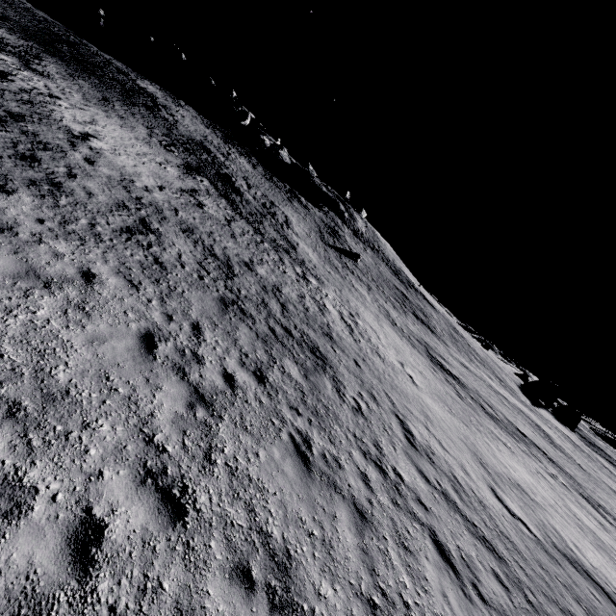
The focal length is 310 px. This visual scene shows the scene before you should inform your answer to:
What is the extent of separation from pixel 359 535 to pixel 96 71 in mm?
43255

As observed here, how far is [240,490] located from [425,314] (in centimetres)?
5000

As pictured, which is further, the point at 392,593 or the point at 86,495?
the point at 392,593

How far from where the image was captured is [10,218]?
23.6ft

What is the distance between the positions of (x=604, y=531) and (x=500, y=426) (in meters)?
7.51

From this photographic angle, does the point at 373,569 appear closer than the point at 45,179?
Yes

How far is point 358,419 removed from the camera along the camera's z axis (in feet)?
32.3

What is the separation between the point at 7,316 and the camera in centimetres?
502

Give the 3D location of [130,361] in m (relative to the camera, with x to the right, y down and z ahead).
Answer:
(-3.39, 1.02, 5.88)

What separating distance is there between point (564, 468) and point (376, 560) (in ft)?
104

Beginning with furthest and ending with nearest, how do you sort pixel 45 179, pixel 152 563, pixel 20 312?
pixel 45 179 → pixel 20 312 → pixel 152 563

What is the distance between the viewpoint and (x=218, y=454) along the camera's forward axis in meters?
5.38

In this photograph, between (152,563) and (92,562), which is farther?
(152,563)

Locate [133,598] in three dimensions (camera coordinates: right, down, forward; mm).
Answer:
(-1832, 3044, 3230)

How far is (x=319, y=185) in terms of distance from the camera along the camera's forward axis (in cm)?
6406

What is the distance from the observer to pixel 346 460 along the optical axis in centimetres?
761

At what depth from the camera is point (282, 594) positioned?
4156mm

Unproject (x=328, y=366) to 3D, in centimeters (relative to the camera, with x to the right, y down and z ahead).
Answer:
(80, 225, 1191)

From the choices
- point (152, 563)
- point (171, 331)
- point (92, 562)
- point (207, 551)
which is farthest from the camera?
point (171, 331)

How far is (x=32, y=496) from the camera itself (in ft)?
11.1

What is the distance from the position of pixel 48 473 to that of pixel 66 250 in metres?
5.89

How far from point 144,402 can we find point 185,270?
646 cm

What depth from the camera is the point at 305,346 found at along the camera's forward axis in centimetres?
1204
